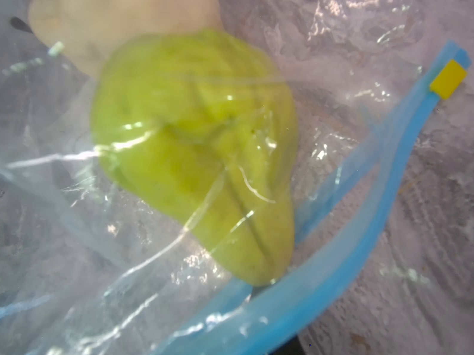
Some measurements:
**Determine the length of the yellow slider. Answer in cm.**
1.5 centimetres

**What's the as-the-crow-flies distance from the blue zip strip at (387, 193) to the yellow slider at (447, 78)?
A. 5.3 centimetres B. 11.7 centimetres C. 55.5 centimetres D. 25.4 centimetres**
A. 5.3 centimetres

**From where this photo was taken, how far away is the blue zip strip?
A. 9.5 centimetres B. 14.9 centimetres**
A. 9.5 centimetres

